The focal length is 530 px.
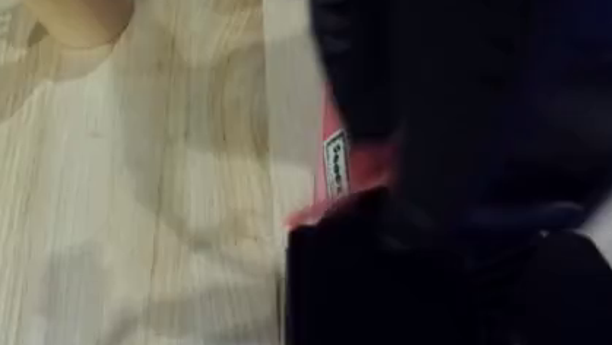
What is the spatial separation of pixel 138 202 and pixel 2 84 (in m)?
0.126

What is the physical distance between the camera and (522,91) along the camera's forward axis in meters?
0.096

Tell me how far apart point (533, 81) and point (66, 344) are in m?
0.258

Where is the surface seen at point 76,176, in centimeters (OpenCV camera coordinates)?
(-13.1, 0.2, 29.8)

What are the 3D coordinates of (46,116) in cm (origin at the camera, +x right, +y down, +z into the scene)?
(-15.7, -3.4, 31.2)

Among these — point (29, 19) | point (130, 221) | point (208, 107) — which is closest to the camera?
point (130, 221)

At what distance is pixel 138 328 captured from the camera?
0.267 m

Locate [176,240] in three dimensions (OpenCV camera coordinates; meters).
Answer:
(-0.070, 0.036, 0.281)

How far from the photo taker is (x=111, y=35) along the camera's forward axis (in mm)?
325

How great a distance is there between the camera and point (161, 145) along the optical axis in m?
0.300

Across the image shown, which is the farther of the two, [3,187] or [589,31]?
[3,187]

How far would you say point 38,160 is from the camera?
0.303 meters

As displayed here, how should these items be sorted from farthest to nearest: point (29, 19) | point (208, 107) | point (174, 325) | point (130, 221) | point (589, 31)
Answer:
point (29, 19), point (208, 107), point (130, 221), point (174, 325), point (589, 31)

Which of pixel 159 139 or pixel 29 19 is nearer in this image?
pixel 159 139

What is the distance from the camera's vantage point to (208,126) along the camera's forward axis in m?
0.302

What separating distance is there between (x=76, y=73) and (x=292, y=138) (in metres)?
0.143

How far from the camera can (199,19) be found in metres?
0.328

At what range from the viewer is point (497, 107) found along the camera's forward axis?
9.9 centimetres

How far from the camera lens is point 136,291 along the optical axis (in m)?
0.273

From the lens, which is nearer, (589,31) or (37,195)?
(589,31)

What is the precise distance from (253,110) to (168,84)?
56 millimetres

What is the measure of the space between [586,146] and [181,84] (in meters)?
0.248

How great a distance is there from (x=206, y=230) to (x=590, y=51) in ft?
0.727
